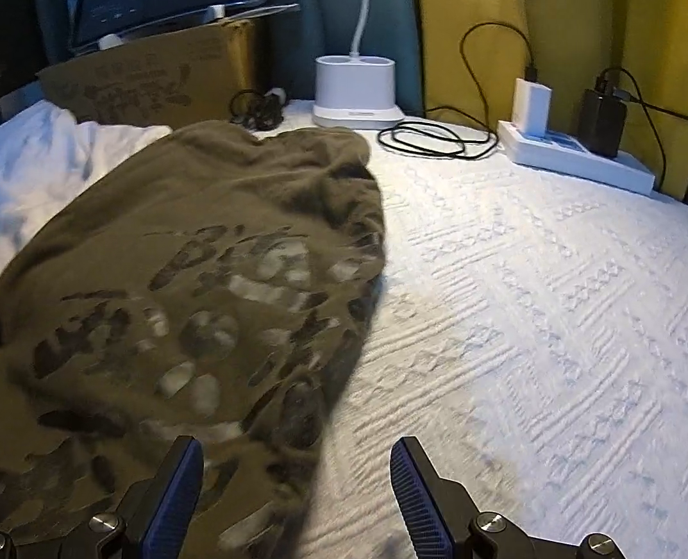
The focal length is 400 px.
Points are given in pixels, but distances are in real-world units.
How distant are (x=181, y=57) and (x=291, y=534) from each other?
1.458 feet

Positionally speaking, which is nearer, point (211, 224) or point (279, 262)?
point (279, 262)

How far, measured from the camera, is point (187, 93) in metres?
0.388

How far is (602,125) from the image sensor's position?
0.327m

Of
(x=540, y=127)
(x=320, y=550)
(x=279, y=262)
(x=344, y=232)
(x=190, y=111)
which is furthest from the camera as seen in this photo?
(x=190, y=111)

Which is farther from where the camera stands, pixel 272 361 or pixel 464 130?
pixel 464 130

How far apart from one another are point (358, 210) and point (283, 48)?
0.350 m

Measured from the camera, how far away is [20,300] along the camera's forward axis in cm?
15.5

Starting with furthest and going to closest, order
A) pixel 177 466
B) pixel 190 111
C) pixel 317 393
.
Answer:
pixel 190 111 > pixel 317 393 > pixel 177 466

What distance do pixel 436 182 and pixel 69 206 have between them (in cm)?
27.4

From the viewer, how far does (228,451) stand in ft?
0.386

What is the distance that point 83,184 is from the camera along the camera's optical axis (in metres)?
0.281

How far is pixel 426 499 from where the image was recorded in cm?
8.3

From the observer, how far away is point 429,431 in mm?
146

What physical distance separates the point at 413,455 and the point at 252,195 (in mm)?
211

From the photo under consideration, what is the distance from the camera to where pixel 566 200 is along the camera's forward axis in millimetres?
309

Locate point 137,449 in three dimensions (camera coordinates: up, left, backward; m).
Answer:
(-0.057, 0.071, -0.113)

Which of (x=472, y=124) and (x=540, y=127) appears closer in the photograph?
(x=540, y=127)

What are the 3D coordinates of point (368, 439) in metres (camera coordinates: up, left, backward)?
(-0.061, -0.010, -0.144)

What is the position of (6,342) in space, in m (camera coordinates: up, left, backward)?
(-0.023, 0.161, -0.137)

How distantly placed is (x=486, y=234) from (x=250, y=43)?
0.341 meters

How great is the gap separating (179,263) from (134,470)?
11.5cm

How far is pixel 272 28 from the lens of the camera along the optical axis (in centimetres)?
43.2
